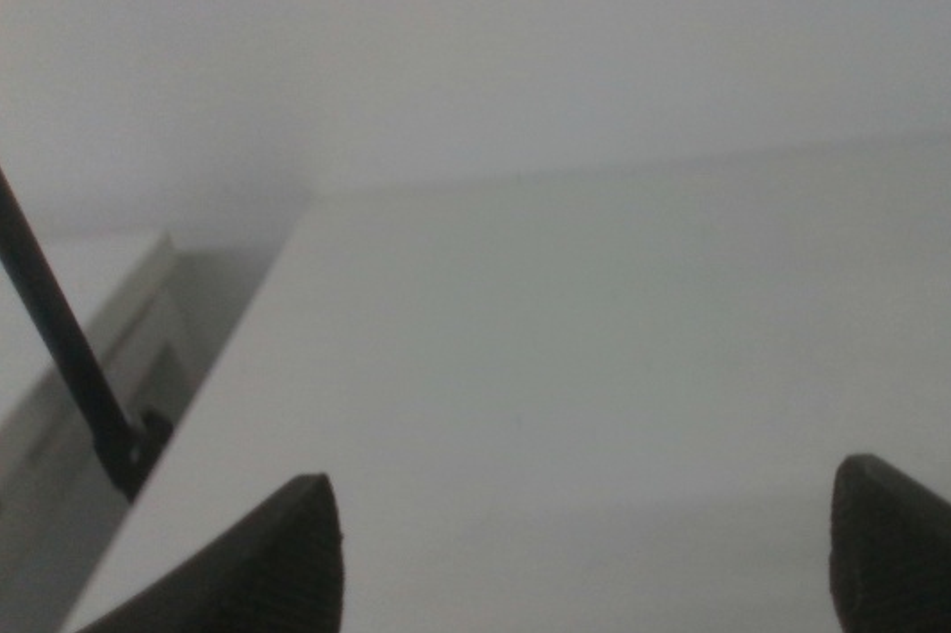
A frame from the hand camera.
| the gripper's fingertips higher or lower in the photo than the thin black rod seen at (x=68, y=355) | lower |
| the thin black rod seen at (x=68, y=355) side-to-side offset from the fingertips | 11 inches left |
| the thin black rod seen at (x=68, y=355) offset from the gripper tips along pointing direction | 12 inches |
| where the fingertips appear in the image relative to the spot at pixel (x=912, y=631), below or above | above |
